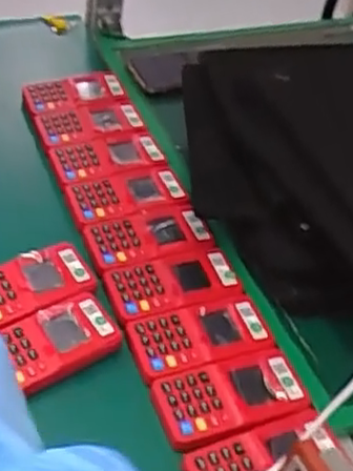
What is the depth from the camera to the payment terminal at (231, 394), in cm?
60.3
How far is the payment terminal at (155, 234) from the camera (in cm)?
72.2
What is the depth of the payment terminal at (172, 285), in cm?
66.9
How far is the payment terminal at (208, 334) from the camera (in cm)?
64.1
